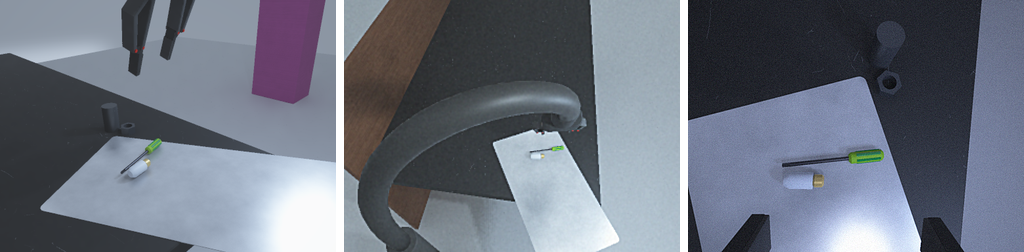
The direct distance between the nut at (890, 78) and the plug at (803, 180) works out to 18.5 centimeters.
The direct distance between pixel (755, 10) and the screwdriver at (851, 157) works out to 25.3 centimeters.
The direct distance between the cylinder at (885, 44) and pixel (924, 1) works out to 16.0 centimeters.
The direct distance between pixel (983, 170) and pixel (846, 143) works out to 101.4 centimeters.
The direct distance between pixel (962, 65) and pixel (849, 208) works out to 27.6 centimeters.
